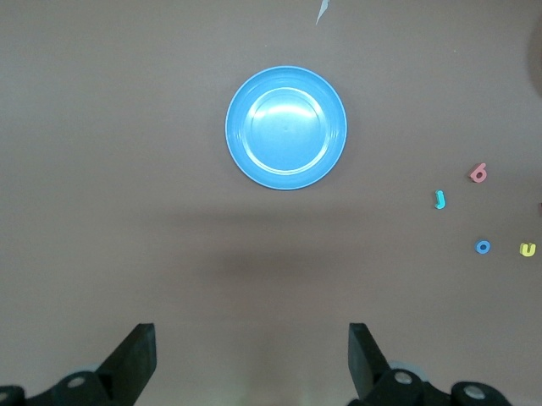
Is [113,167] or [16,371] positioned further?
[16,371]

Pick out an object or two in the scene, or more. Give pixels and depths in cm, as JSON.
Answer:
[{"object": "blue plate", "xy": [287, 127], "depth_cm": 55.0}]

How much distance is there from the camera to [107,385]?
0.111 m

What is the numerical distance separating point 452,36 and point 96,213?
673 millimetres

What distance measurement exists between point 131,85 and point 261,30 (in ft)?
0.755

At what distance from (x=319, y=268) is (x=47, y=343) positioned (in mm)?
543

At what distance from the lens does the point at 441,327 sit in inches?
24.87

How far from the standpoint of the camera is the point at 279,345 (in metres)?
0.633

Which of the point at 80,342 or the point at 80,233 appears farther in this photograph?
the point at 80,342

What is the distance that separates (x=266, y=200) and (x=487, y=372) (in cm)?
56.3

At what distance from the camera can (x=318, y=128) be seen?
55.0cm

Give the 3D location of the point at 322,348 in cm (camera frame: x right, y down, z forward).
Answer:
(9.4, 27.7, 63.6)

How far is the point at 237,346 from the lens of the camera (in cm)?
63.3

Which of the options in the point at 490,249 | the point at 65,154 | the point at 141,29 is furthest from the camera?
the point at 490,249

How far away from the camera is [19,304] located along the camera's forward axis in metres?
0.612

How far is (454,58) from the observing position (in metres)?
0.536

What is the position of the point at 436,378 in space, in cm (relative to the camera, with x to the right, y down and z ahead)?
(32.7, 34.5, 65.2)

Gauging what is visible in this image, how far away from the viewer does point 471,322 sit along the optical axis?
63.1cm
